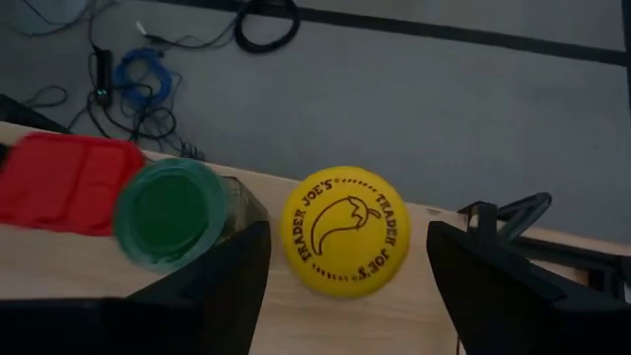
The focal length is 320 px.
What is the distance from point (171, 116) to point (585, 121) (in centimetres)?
161.2

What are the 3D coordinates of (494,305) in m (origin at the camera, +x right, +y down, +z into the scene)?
(0.039, 0.028, 0.071)

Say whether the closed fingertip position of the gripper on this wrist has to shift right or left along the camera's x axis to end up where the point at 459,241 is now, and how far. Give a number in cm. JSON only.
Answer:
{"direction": "right", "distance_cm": 2.8}

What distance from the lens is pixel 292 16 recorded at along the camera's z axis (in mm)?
1403

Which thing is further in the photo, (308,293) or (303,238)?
(308,293)

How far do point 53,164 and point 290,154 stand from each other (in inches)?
42.19

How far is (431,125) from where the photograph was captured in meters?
1.24

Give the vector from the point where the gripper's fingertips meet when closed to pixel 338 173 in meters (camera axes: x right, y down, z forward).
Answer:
(-0.003, -0.021, 0.004)

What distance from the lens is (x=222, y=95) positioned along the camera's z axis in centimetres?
130.3

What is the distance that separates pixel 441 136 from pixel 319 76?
536 millimetres

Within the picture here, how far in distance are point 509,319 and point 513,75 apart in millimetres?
1495

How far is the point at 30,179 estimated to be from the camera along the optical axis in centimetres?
15.1

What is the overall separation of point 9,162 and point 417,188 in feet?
3.73

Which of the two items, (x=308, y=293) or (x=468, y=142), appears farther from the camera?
(x=468, y=142)

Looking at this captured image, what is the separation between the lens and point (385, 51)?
4.381ft

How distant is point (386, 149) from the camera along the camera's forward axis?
1.21 meters

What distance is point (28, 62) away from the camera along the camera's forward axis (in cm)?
137.5

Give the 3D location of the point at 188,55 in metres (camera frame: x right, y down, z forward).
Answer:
(-0.555, -0.529, 1.364)

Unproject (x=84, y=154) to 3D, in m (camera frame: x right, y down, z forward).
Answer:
(-0.115, -0.012, 0.156)

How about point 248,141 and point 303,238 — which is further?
point 248,141

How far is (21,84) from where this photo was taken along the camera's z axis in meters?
1.34

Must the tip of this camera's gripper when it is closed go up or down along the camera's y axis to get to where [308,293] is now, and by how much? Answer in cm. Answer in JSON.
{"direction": "down", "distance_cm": 5.6}

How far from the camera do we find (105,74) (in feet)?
4.34

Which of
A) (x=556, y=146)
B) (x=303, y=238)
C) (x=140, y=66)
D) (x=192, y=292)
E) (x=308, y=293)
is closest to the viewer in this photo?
(x=192, y=292)

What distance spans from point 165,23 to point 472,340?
168.9 centimetres

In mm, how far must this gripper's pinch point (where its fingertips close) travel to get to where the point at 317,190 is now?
18

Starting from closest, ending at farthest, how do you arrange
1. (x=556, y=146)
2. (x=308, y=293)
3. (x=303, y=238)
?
(x=303, y=238) → (x=308, y=293) → (x=556, y=146)
